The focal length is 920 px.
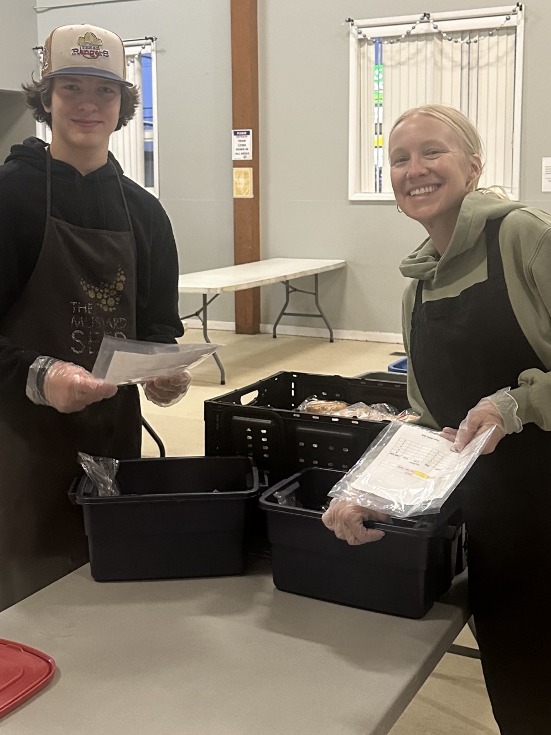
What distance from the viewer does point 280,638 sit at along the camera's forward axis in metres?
1.43

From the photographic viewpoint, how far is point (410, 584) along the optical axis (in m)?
1.47

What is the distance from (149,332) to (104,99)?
1.77ft

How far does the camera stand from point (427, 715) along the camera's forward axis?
8.38 ft

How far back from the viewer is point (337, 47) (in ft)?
25.1

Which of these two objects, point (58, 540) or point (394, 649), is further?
point (58, 540)

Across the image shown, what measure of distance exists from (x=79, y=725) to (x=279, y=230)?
23.7ft

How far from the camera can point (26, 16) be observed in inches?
355

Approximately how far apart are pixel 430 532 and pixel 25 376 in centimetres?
82

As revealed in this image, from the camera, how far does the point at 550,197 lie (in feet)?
23.2

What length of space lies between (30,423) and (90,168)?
1.76 feet

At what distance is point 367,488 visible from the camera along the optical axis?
1.47 metres

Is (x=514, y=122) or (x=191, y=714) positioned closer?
(x=191, y=714)

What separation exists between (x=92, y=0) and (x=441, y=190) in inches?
319

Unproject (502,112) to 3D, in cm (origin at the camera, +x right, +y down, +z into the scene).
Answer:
(181, -203, 712)

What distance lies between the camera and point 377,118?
7624 millimetres

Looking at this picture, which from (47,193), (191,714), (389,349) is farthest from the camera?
(389,349)

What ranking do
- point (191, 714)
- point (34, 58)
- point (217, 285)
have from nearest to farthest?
point (191, 714) < point (217, 285) < point (34, 58)

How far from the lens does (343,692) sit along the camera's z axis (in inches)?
50.0

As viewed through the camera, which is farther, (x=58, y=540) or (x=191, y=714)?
(x=58, y=540)

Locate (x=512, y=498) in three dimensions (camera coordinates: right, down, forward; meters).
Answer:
(0.38, 0.21, 1.49)

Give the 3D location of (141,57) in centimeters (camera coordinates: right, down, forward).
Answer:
(-127, -295, 857)

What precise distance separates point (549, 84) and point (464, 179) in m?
5.91
